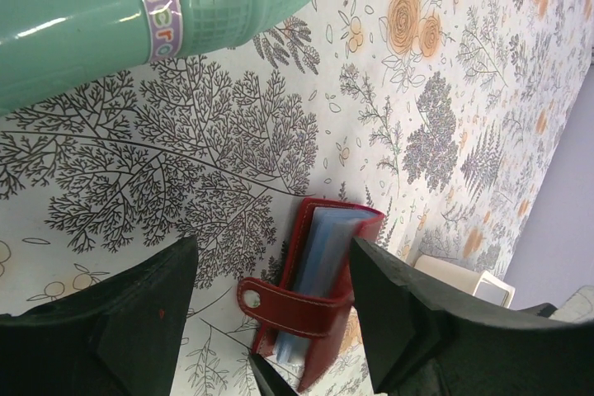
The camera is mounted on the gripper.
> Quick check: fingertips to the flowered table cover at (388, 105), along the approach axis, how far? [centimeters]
Roughly 12.3 cm
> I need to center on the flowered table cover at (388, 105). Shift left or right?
Right
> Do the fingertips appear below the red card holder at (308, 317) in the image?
No
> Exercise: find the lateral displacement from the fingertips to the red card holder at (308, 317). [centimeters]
Right 1.6 cm
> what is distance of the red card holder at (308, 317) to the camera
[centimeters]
Roughly 17.7 cm
